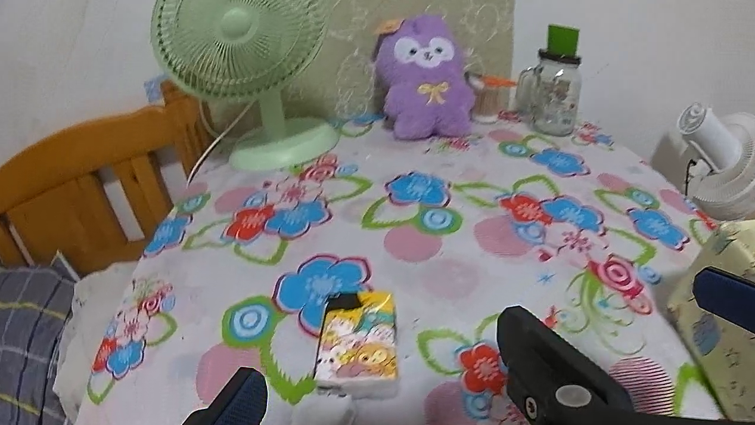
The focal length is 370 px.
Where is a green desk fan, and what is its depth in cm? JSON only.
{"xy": [242, 42], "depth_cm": 31.8}
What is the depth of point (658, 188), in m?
0.436
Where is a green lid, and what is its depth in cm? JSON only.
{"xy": [563, 40], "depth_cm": 45.9}
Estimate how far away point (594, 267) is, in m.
0.312
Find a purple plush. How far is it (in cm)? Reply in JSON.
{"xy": [427, 81], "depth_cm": 49.0}
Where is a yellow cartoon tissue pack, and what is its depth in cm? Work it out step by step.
Position in the image: (359, 343)
Endpoints: (319, 344), (396, 344)
Span in pixels = 396 − 319 = 77 px
Actual span ≈ 5.0 cm
Distance from the camera = focal length × actual span ÷ span in pixels = 370 × 5.0 ÷ 77 = 24.0 cm
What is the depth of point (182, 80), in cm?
33.7
